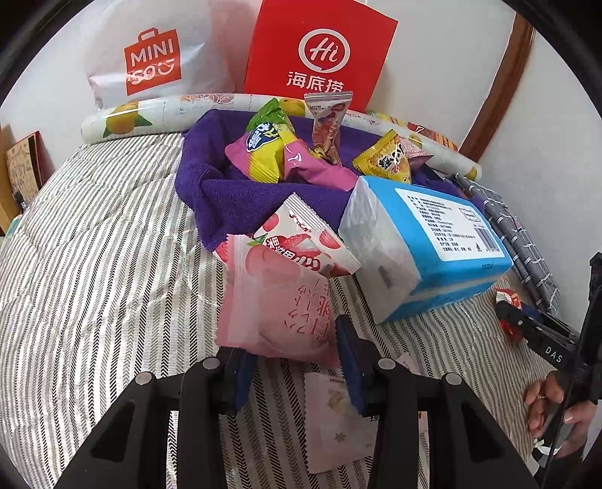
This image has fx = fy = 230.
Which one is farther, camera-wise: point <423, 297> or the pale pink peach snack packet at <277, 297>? Point <423, 297>.
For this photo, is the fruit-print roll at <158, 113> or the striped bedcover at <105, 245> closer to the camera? The striped bedcover.
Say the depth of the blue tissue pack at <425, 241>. 116 millimetres.
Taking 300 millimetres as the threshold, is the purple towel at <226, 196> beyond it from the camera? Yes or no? No.
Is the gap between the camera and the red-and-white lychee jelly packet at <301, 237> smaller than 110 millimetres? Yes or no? No.
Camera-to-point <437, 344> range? 140 millimetres.
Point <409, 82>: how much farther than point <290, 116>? 103 millimetres.
